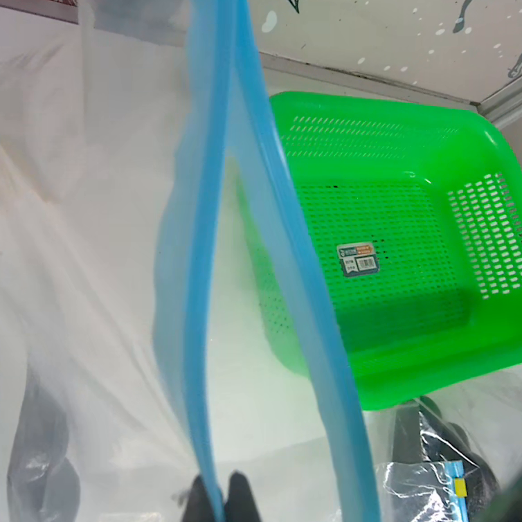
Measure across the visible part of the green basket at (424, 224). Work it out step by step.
Physical size ≈ 26.1 cm
Edges: (388, 101), (473, 376)
Size in the image = √((473 − 388)² + (376 − 101)²) = 288 px
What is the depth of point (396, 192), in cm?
58.9
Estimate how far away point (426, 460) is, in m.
0.415
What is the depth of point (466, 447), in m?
0.426
